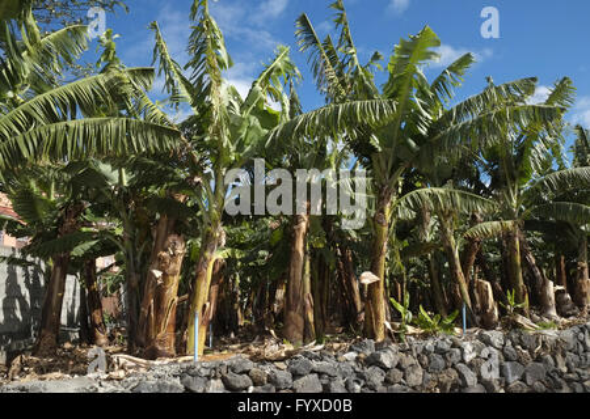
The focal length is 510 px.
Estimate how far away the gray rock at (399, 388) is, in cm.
707.0
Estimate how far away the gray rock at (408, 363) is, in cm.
733.4
